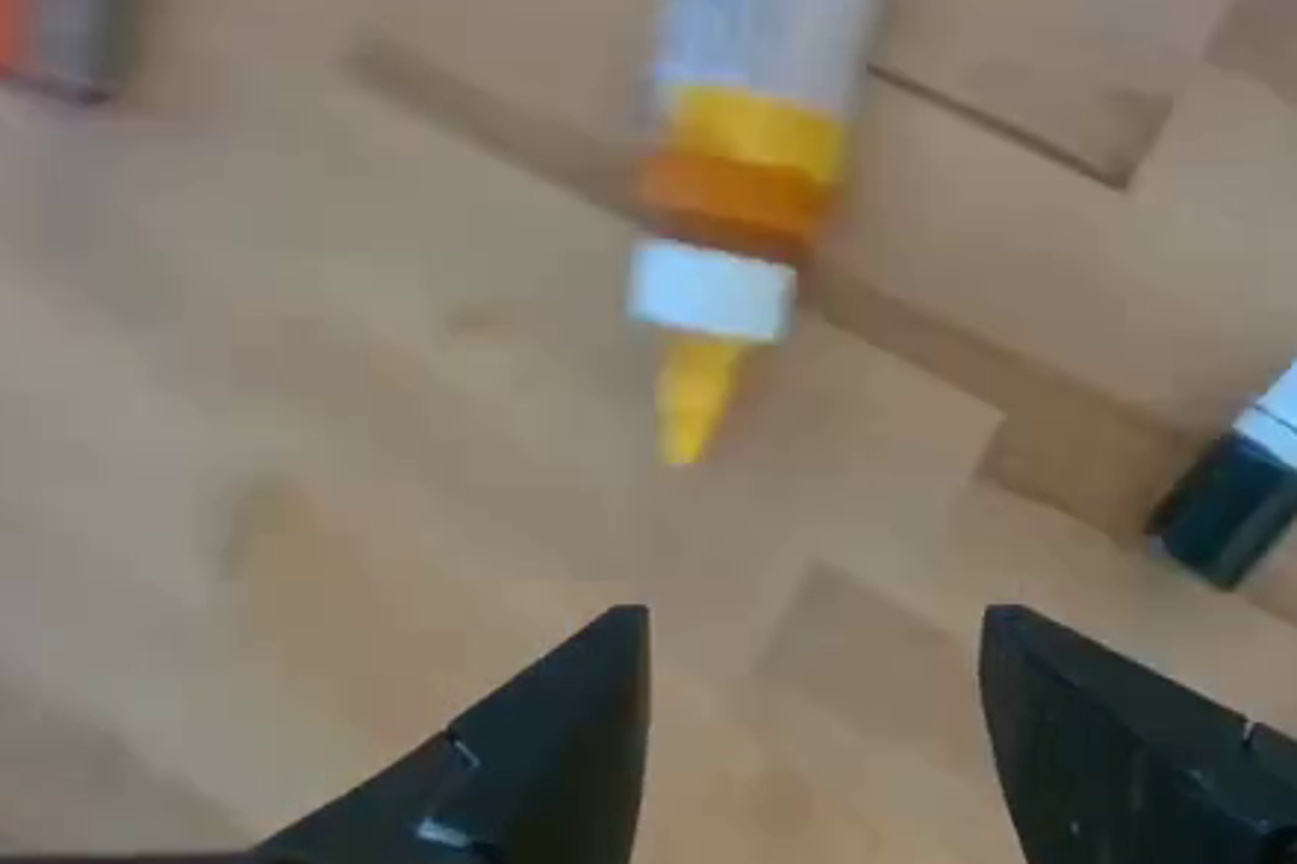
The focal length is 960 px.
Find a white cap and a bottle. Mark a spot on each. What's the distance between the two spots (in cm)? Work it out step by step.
White cap: at (711, 293), depth ≈ 17.3 cm
Bottle: at (1263, 470), depth ≈ 16.2 cm
Difference in the image plane ≈ 9.9 cm
Depth difference = 17.3 − 16.2 = 1.1 cm
Total distance = √(difference in the image plane² + depth difference²) = √(9.9² + 1.1²) = 10.0 cm
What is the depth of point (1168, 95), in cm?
15.9
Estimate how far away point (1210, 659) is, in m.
0.17
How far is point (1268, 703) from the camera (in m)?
0.17
